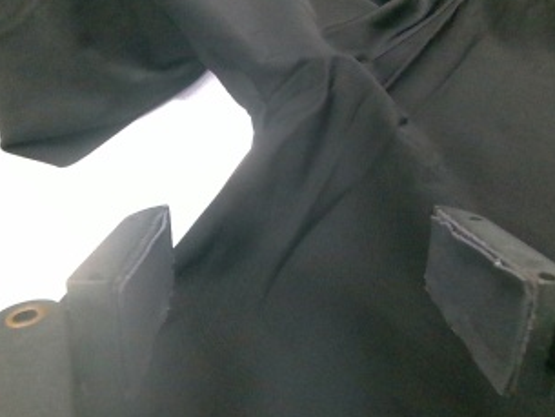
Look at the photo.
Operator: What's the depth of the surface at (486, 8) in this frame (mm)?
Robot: Its depth is about 210 mm.
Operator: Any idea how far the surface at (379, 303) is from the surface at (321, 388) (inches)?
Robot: 1.3 in
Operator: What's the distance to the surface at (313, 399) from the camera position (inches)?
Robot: Close to 4.7 in.
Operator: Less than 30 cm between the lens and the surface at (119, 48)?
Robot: yes
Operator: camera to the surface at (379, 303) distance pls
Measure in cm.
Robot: Close to 13.3 cm.
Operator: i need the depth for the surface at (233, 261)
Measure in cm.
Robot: Its depth is about 14.0 cm.
